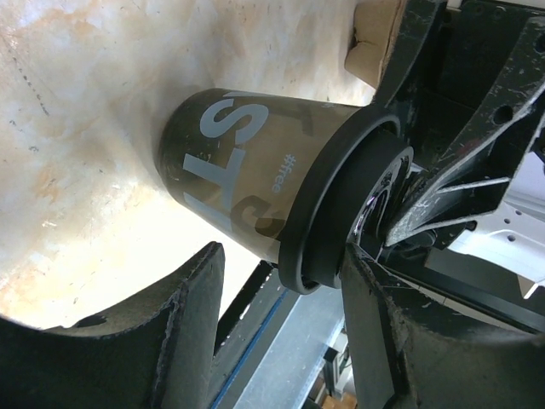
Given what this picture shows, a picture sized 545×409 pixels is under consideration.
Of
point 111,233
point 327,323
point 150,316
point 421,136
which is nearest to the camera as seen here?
point 150,316

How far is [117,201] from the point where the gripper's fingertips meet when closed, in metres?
0.08

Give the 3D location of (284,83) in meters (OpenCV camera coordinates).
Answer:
(0.009, -0.089, 0.271)

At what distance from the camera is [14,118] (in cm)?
12.6

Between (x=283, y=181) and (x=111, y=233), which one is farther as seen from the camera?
(x=111, y=233)

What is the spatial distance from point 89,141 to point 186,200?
1.97 inches

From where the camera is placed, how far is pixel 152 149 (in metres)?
0.18

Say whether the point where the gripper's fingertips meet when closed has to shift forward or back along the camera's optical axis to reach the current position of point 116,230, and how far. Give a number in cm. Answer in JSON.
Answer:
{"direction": "forward", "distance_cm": 3.4}

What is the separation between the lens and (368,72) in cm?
33.9

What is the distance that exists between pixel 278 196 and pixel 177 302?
2.47 inches

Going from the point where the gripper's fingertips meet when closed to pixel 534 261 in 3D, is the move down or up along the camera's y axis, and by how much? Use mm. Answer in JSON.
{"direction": "down", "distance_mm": 40}

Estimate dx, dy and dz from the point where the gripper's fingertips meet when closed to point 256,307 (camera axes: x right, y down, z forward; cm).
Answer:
(-1.9, 8.6, 23.0)

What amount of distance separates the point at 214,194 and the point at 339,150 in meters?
0.06

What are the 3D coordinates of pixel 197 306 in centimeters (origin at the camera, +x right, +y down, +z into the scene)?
(-2.1, 2.8, 10.2)

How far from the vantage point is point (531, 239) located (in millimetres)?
378

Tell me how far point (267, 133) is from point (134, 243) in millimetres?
99

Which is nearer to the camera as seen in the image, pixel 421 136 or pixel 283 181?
pixel 283 181

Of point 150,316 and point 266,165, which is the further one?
point 266,165

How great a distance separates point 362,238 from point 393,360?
8.6 centimetres

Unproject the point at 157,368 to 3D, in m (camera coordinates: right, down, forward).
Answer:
(-0.022, 0.031, 0.070)

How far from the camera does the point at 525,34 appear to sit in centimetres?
16.0

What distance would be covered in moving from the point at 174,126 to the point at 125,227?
5.6cm

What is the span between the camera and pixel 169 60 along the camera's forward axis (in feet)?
0.57

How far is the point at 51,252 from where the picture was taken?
0.16 metres

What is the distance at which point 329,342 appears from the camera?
2.589 ft

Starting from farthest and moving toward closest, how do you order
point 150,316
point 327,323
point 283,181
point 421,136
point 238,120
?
point 327,323
point 421,136
point 238,120
point 283,181
point 150,316

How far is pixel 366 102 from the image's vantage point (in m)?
0.45
